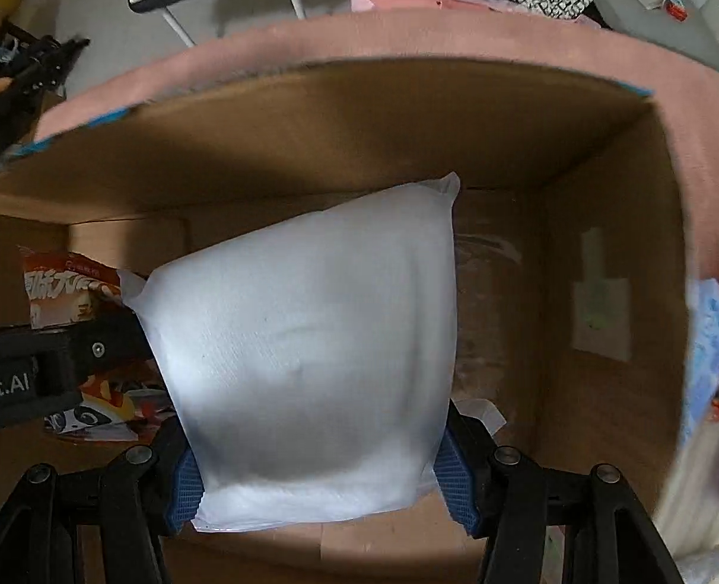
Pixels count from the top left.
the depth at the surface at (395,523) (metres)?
Roughly 0.184m from the viewpoint.
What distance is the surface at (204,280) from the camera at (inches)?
The surface at (204,280) sits about 3.6in away.
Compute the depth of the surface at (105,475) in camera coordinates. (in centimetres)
The camera is 5.7cm from the surface at (105,475).
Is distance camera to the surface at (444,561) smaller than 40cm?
yes
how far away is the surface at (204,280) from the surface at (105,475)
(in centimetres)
That's roughly 5.7cm.
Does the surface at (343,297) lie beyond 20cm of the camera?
no
